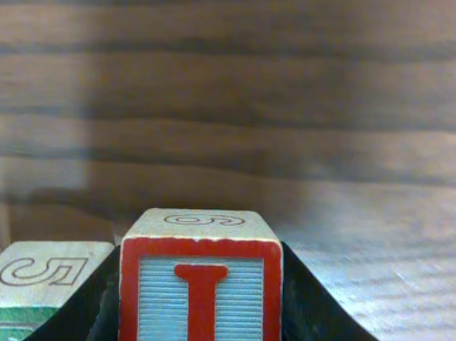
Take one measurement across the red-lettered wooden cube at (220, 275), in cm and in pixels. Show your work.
Physical size ≈ 3.0 cm
Endpoints: (121, 275), (282, 275)
Size in pixels = 282 − 121 = 161 px
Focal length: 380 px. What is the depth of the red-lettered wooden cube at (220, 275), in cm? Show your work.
Depth = focal length × physical size ÷ size in pixels = 380 × 3.0 ÷ 161 = 7.1 cm
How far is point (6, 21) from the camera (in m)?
0.098
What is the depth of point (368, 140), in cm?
10.0
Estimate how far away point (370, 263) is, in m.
0.106
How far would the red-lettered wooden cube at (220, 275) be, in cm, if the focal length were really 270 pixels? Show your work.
Depth = focal length × physical size ÷ size in pixels = 270 × 3.0 ÷ 161 = 5.0 cm
